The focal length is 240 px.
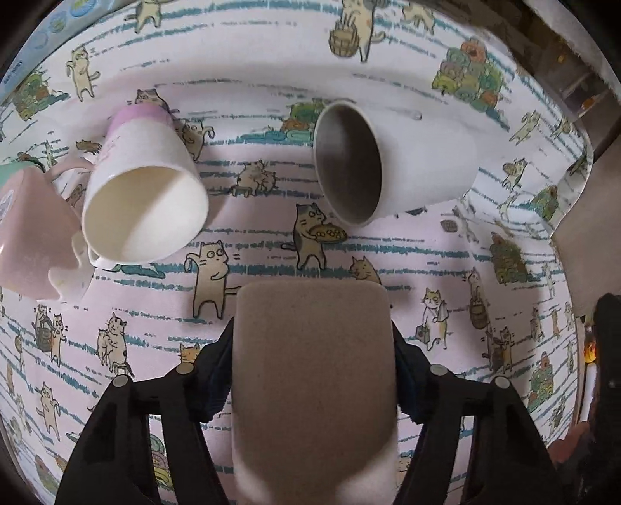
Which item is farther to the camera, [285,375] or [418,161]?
[418,161]

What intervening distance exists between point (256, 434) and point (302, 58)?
0.190 m

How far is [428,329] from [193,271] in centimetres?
16.5

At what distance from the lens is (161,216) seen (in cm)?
14.8

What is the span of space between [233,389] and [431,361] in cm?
13.2

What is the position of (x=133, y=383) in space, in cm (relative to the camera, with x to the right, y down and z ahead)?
(-6.5, 4.6, 6.1)

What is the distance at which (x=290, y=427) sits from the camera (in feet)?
0.213

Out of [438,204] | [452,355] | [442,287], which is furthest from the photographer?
[438,204]

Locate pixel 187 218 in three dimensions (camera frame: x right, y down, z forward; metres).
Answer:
(-0.081, -0.027, 0.142)

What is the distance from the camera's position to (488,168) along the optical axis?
20.9 centimetres

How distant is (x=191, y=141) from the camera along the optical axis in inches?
7.07

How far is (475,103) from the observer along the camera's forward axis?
0.130m

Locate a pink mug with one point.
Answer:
[26, 233]

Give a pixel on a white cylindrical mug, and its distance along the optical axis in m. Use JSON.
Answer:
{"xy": [392, 163], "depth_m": 0.108}

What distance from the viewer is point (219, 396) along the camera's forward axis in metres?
0.073

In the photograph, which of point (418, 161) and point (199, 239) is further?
point (199, 239)

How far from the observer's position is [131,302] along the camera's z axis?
0.128m

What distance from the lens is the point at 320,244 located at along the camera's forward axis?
0.163 m

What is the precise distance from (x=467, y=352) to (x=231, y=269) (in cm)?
18.4
